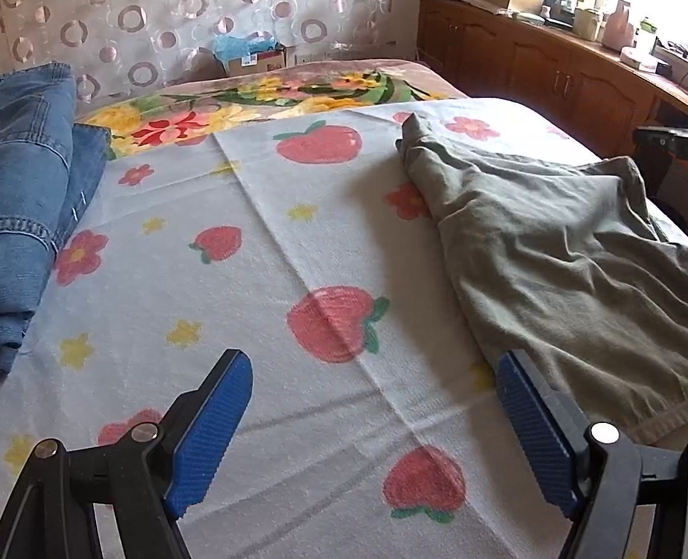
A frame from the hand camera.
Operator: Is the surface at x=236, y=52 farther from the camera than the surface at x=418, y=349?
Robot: yes
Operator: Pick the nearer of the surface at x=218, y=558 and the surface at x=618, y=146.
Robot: The surface at x=218, y=558 is nearer the lens.
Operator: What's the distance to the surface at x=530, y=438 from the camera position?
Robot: I'd say 8.2 centimeters.
